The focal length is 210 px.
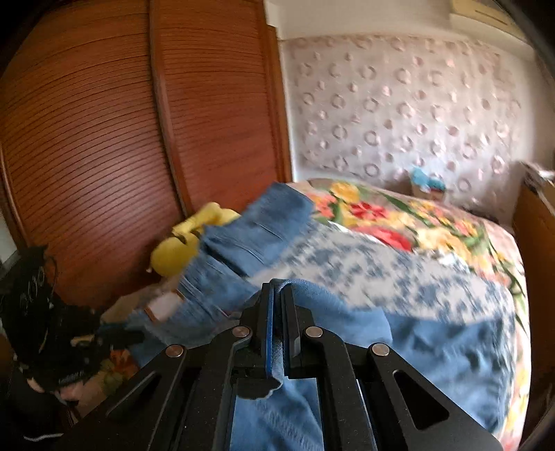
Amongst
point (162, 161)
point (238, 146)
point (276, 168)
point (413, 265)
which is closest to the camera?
point (413, 265)

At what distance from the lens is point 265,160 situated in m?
1.175

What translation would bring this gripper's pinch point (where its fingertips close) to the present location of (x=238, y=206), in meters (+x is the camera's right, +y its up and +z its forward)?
(-0.178, 0.220, 0.957)

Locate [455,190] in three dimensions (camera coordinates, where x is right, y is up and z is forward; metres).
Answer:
(1.663, 0.473, 1.437)

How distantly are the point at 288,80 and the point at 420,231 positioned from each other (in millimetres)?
1954

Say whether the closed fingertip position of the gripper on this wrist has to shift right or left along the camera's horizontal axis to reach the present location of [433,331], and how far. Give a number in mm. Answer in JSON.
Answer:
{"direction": "right", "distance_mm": 295}

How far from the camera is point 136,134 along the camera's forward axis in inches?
23.64

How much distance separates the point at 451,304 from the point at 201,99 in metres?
1.072

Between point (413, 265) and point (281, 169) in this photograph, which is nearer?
point (413, 265)

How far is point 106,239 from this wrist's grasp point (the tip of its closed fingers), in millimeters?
769

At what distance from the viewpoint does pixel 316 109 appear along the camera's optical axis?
6.043 ft

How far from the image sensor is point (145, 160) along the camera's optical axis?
2.185 feet

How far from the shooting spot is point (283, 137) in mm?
1243

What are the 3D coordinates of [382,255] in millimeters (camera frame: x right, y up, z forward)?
(272, -31, 493)

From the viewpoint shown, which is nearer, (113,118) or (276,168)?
(113,118)

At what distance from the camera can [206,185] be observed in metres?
0.891

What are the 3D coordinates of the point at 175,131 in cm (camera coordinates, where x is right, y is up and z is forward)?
(-37.4, 42.9, 70.0)

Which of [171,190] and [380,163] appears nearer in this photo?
[171,190]

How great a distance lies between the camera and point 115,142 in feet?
1.798

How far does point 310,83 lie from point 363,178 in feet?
3.643

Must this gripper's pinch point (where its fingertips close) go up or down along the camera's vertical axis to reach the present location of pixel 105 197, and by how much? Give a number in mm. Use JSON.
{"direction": "up", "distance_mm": 191}

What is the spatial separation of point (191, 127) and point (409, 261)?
2.903 feet

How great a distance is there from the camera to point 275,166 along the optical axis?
125.8 cm

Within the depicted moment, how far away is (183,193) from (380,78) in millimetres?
1858

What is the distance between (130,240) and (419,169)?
2.181m

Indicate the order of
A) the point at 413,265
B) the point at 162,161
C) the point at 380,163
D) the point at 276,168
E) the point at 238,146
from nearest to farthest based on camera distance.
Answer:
the point at 413,265
the point at 162,161
the point at 238,146
the point at 276,168
the point at 380,163

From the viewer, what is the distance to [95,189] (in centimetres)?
53.5
